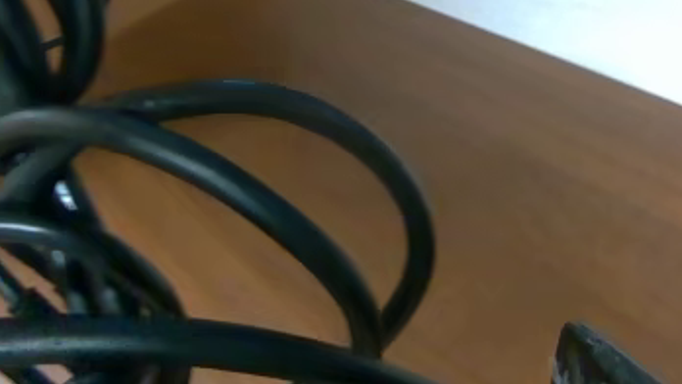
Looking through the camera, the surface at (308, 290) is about 59.3 centimetres away.
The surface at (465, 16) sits 82.2 centimetres from the camera.
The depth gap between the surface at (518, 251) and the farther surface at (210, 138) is 19.6 centimetres.
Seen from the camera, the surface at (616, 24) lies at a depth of 65.0 centimetres.
